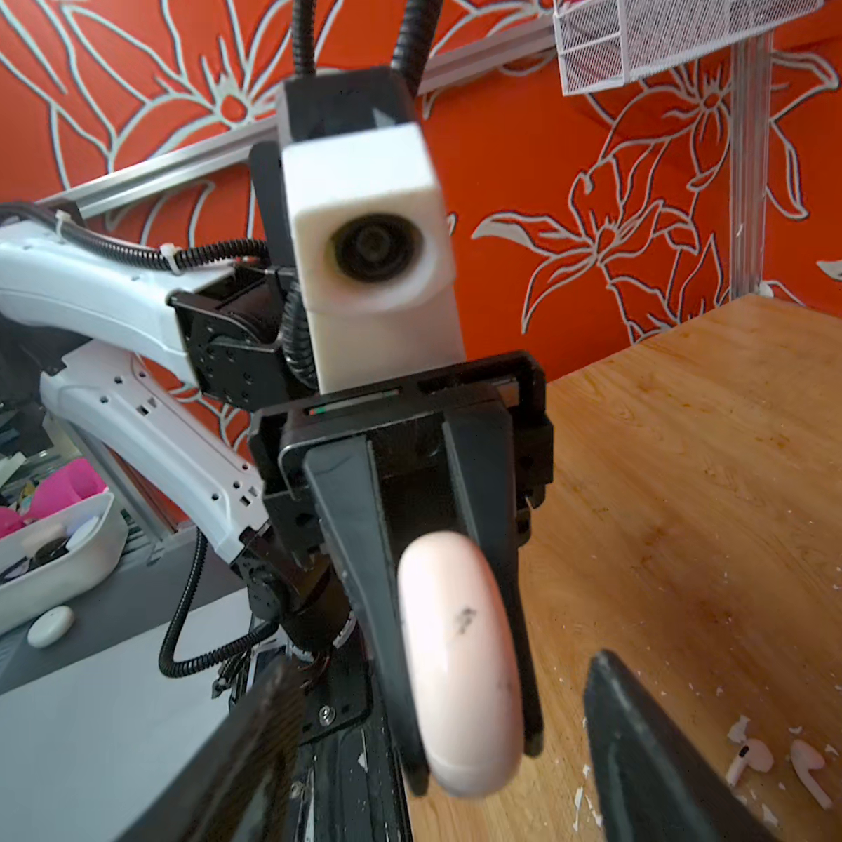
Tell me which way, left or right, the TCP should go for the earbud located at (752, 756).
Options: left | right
right
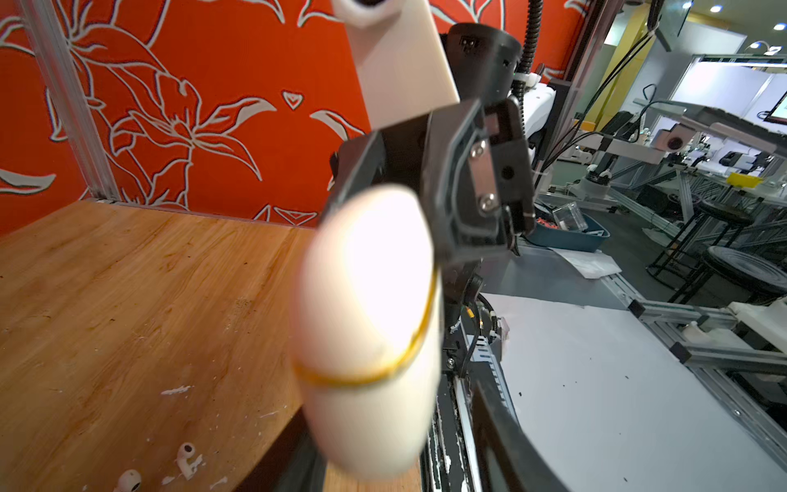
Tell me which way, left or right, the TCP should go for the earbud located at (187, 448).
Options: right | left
left
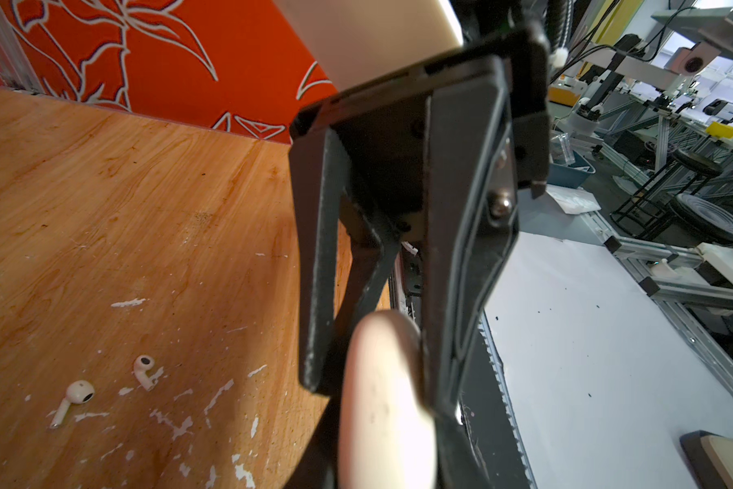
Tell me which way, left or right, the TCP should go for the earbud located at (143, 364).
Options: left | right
left
